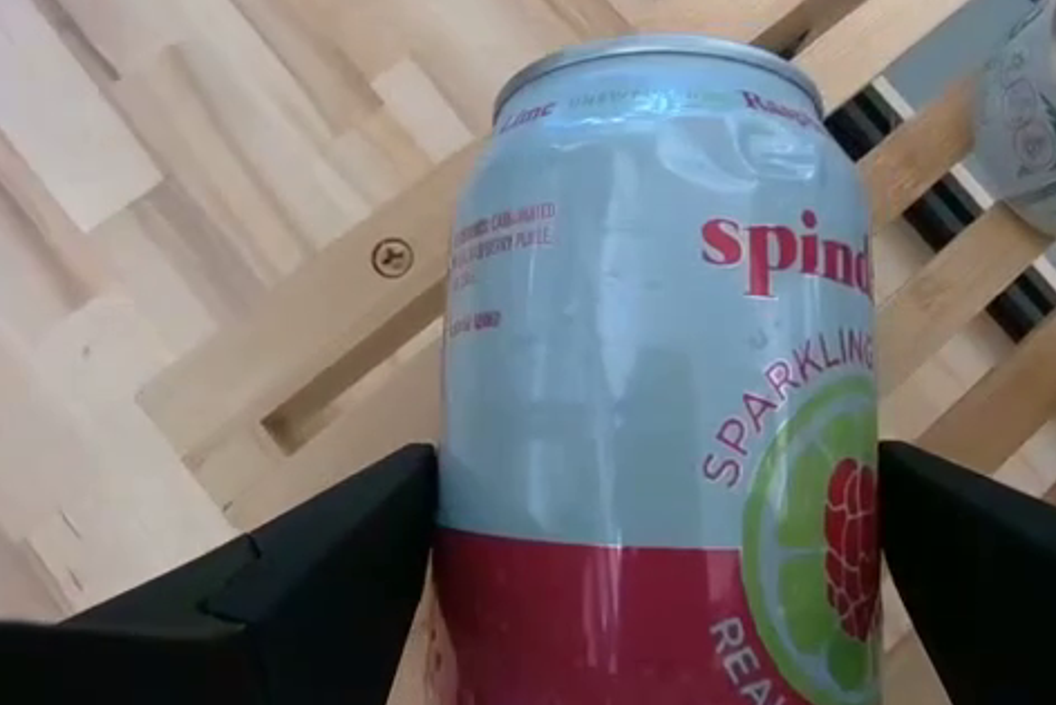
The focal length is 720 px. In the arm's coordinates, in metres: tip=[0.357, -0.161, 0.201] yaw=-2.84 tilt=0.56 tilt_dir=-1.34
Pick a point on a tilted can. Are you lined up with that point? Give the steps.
Tilted can: pixel (667, 388)
Spot straight below the gripper: (661, 466)
Gap right in the image ≈ -0.004 m
Gap up in the image ≈ 0.008 m
Image right, in the arm's axes = (cos(yaw), sin(yaw)) = (cos(-2.84), sin(-2.84)) = (-0.955, -0.297)
Image up, in the arm's axes = (-sin(yaw), cos(yaw)) = (0.297, -0.955)
Move = gap right × image right + gap up × image up = -0.004 × (-0.955, -0.297) + 0.008 × (0.297, -0.955) = (0.006, -0.006) m
New position = tip + move = (0.357, -0.161) + (0.006, -0.006) = (0.363, -0.167) m
Distance to move = √(0.006² + (-0.006)²) = 0.008 m
Lined up (within 0.02 m)? 0.008 < 0.02, so yes
